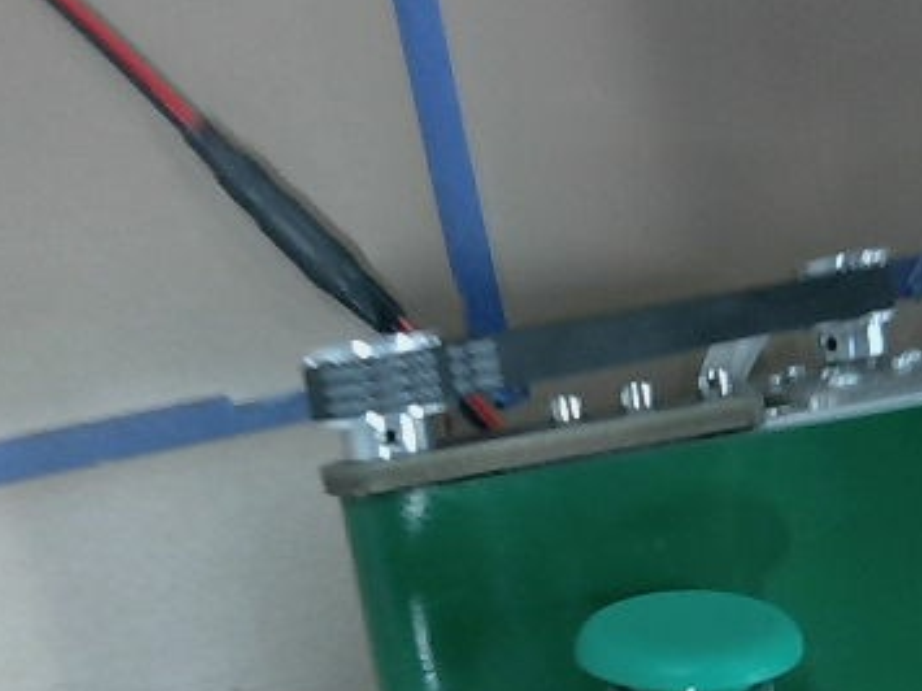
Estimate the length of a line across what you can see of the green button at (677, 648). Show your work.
Real size ≈ 4.0 cm
Edges: (577, 648), (803, 648)
Size in the image = 803 − 577 = 226 px
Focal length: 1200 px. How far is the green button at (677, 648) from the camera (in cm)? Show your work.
Depth = focal length × real size ÷ size in the image = 1200 × 4.0 ÷ 226 = 21.2 cm
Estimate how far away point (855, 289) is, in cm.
25.0
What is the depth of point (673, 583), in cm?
22.5
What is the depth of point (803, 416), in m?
0.223
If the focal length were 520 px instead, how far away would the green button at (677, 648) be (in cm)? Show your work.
Depth = focal length × real size ÷ size in the image = 520 × 4.0 ÷ 226 = 9.2 cm
